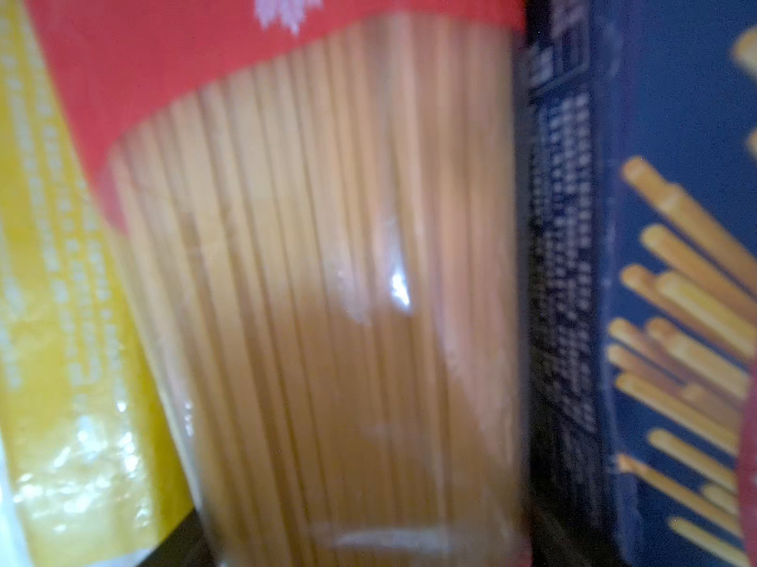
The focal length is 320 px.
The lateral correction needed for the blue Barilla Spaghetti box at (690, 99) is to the right.
